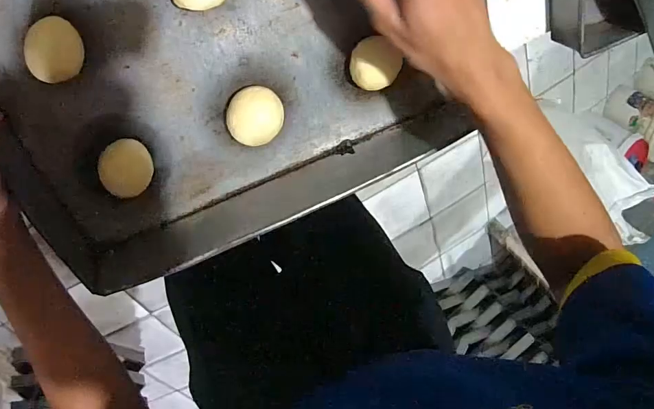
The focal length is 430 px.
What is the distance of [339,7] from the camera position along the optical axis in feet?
1.168

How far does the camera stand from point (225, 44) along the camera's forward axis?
33.2 centimetres

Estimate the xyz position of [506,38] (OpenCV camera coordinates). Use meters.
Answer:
(0.212, -0.188, 0.440)

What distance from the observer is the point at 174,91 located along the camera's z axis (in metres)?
0.340

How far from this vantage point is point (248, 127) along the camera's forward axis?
358 millimetres

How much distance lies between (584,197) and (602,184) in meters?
1.301

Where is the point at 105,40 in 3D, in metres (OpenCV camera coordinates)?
(-0.178, -0.126, 0.290)

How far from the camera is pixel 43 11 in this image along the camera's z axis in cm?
25.2

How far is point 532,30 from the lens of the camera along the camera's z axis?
1.473 ft

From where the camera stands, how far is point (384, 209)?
1.639 meters

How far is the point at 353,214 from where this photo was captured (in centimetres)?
60.1

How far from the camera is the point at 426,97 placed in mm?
436

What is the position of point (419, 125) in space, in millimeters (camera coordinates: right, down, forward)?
(100, -84, 451)

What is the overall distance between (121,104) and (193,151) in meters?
0.080
